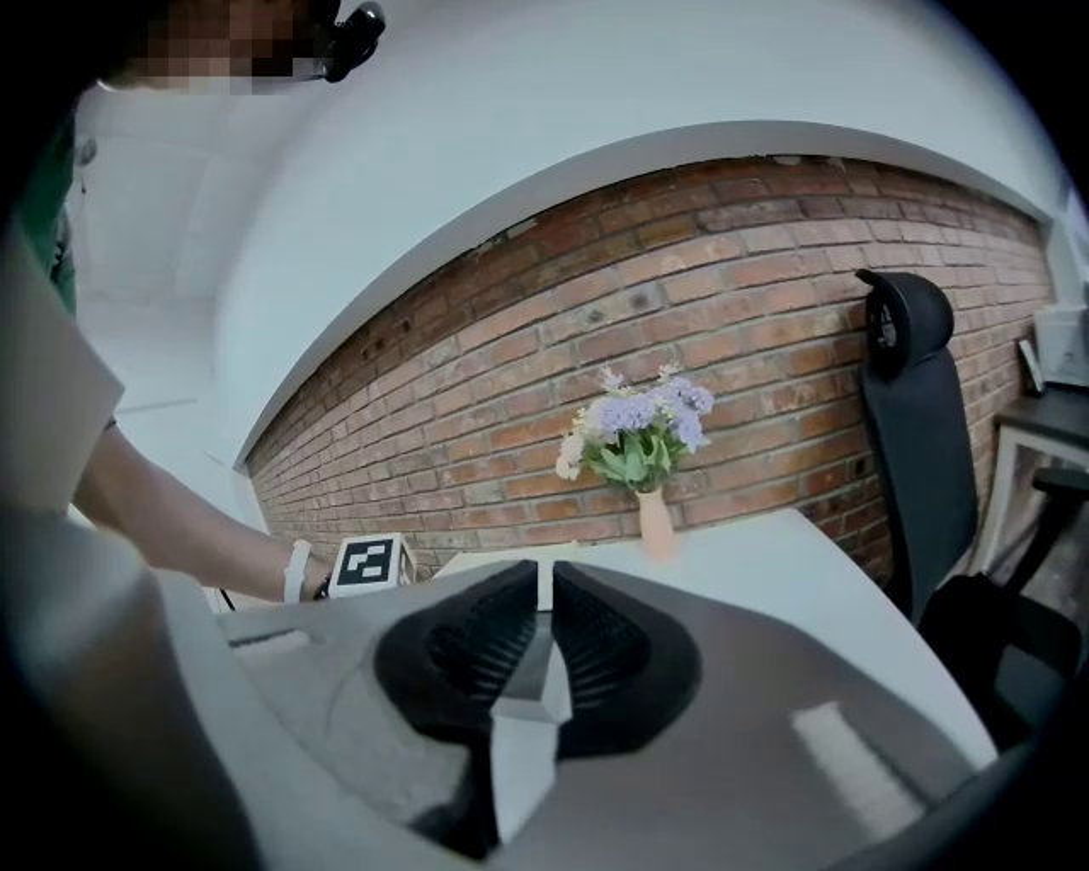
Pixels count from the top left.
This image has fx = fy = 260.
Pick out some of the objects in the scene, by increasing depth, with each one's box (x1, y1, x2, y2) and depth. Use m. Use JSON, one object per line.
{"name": "artificial flower bouquet", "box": [556, 367, 713, 560], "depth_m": 0.372}
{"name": "pink vase", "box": [636, 488, 676, 561], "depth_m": 0.409}

